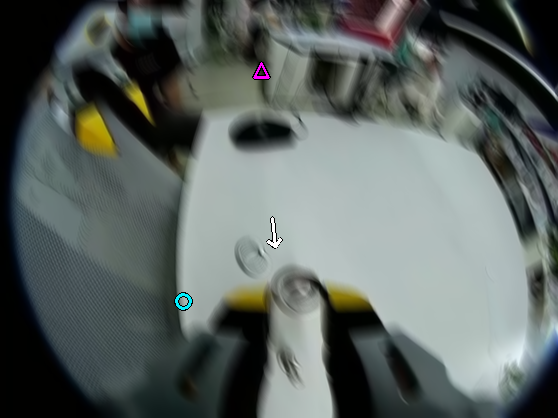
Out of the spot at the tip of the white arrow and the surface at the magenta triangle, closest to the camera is the spot at the tip of the white arrow.
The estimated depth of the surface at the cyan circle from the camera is 170 millimetres.
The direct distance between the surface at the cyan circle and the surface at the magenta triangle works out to 3334 millimetres.
